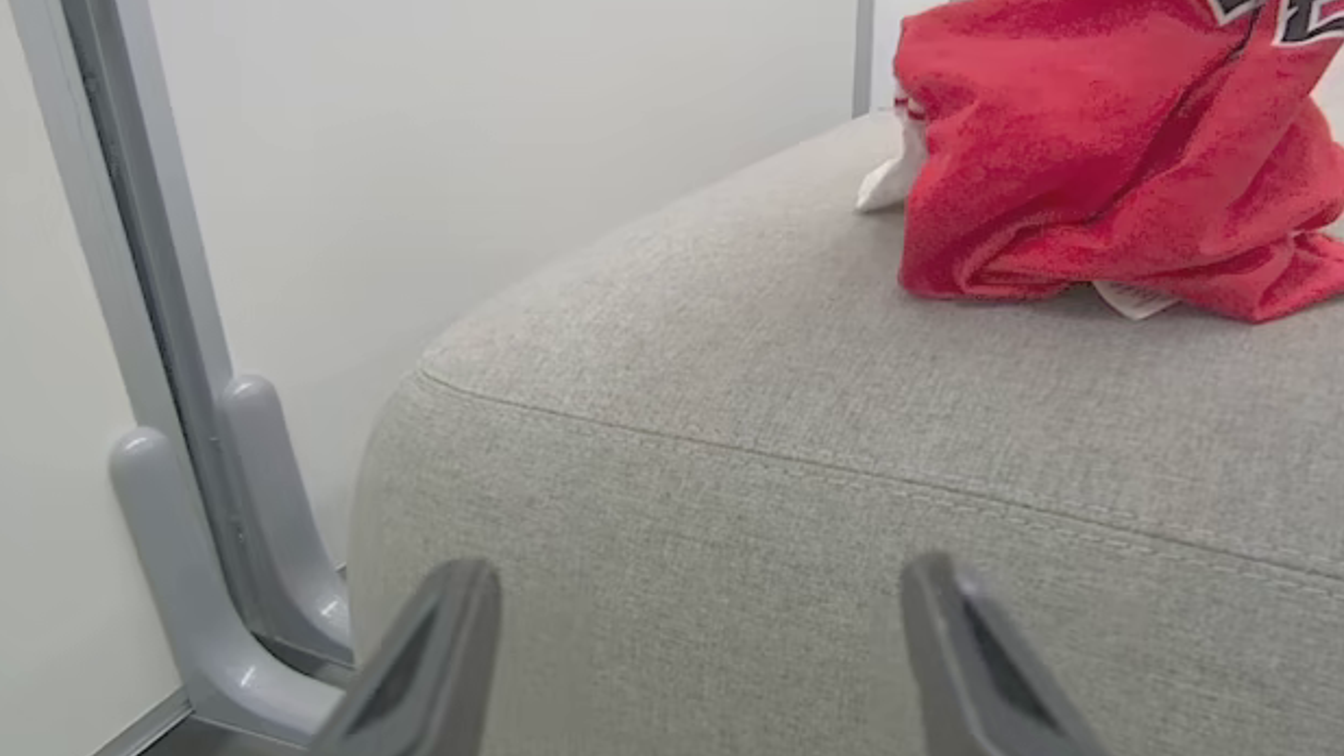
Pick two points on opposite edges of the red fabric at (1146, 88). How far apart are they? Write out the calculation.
Physical span ≈ 12.1 cm
Edge pixels: (911, 103), (1318, 78)
Span in pixels = √((1318 − 911)² + (103 − 78)²) = 408 px
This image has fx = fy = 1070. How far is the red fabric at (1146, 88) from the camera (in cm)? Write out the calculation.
Distance = focal length × physical span / span in pixels = 1070 × 12.1 / 408 = 31.7 cm
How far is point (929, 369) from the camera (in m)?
0.337
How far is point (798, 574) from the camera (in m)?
0.320
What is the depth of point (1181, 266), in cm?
32.4
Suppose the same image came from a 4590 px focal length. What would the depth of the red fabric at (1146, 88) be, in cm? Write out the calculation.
Distance = focal length × physical span / span in pixels = 4590 × 12.1 / 408 = 136.1 cm
